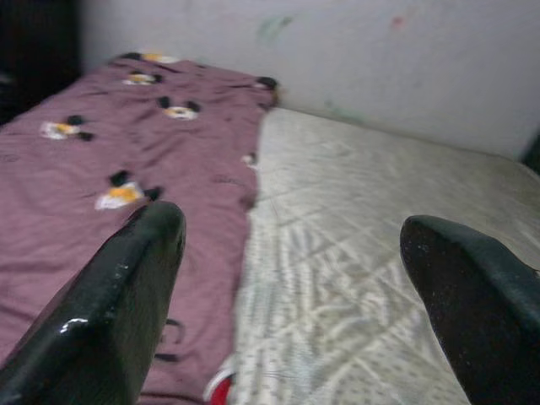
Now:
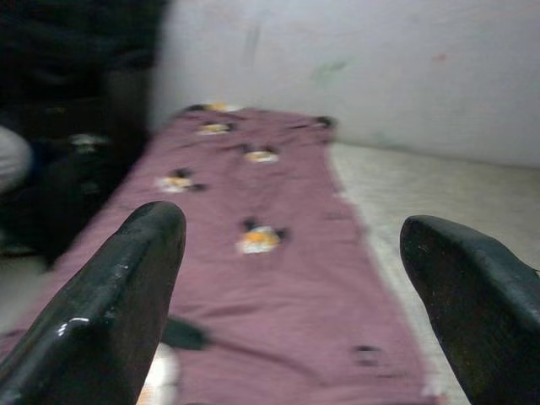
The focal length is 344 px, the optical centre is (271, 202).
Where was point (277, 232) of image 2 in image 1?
[145, 190]
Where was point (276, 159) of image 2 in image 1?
[194, 116]
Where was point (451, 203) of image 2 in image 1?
[376, 180]
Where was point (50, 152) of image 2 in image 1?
out of view
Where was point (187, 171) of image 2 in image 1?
[82, 119]
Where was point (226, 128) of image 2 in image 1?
[151, 79]
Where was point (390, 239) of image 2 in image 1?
[282, 210]
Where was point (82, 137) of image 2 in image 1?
out of view
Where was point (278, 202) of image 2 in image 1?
[169, 160]
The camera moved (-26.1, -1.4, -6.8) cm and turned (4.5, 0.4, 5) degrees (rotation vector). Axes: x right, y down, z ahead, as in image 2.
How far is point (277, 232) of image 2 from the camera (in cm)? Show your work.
Same point in image 1: (145, 190)
Lens distortion: small
With the camera's turn undone = (145, 190) rotated by (-4.5, -0.4, -5) degrees = (143, 228)
Parallax in x = 143 − 277 = -134 px
Pixels from centre = 143 − 271 = -128 px
Depth = (focal length × move right − pixels from centre × move ahead) / parallax = (344 × (-26.1) − (-128) × (-6.8)) / (-134) = (-8978.4 − 870.4) / (-134) = -9848.8 / (-134) = 73.5 cm
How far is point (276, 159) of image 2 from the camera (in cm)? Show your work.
Same point in image 1: (194, 116)
Lens distortion: small
With the camera's turn undone = (194, 116) rotated by (-4.5, -0.4, -5) degrees = (187, 151)
Parallax in x = 187 − 276 = -89 px
Pixels from centre = 187 − 271 = -84 px
Depth = (focal length × move right − pixels from centre × move ahead) / parallax = (344 × (-26.1) − (-84) × (-6.8)) / (-89) = (-8978.4 − 571.2) / (-89) = -9549.6 / (-89) = 107.3 cm
